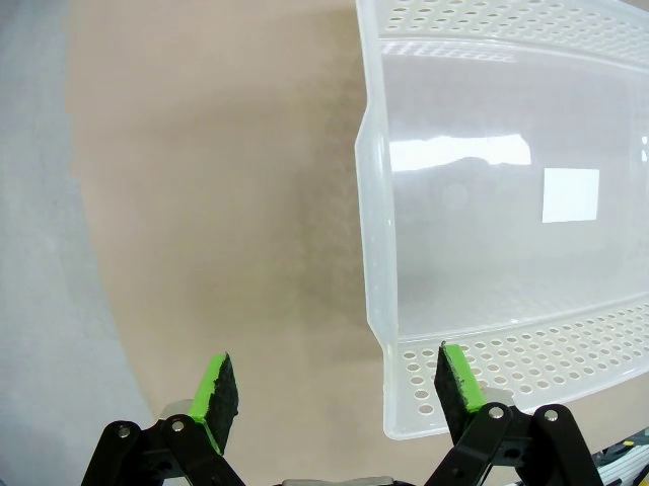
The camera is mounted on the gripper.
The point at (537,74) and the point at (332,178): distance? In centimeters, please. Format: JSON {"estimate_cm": 16.8}
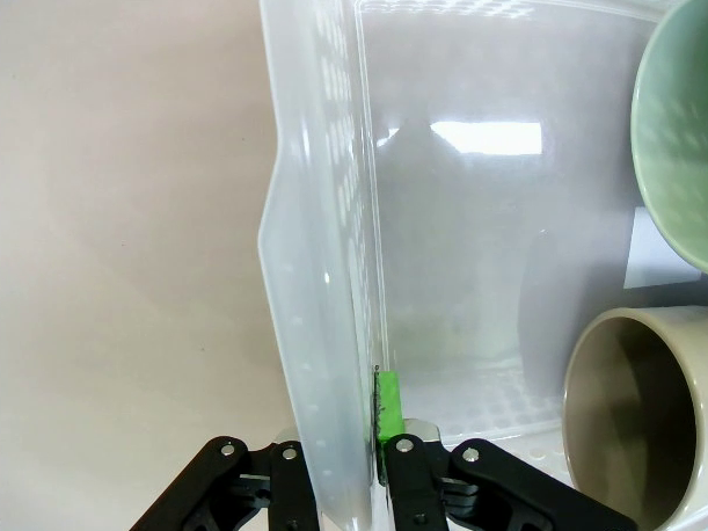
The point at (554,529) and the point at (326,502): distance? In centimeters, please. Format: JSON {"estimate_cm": 5.4}
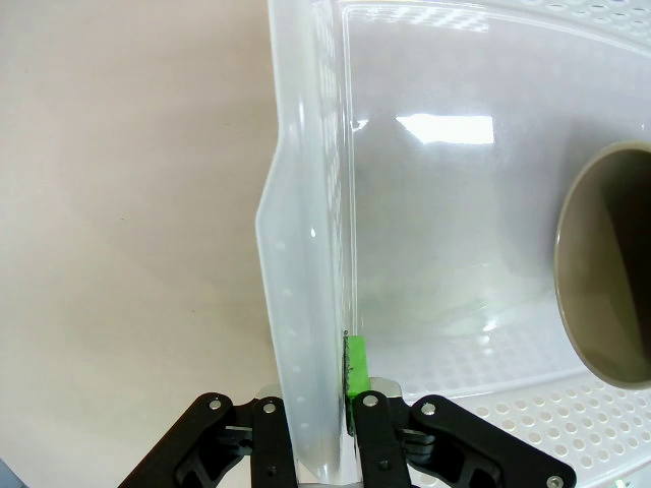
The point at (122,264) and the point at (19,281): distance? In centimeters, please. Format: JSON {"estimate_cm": 8.1}
